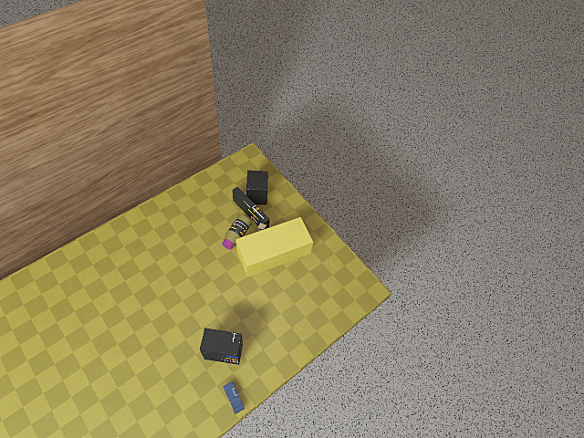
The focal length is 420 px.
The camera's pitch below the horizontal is 60°.
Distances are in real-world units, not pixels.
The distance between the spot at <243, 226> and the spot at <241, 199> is 3 inches.
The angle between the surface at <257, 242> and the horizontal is 0°.
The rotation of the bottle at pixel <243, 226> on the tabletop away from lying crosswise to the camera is 62°.
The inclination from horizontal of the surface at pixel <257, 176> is 0°.
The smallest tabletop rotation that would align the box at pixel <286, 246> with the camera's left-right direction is 24°.
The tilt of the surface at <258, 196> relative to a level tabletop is 90°.
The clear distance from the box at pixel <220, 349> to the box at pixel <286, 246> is 7 inches.
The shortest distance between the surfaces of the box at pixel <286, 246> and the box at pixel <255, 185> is 4 inches.
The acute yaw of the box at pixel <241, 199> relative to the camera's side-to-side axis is 47°.
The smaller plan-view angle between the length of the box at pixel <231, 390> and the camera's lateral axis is 61°.
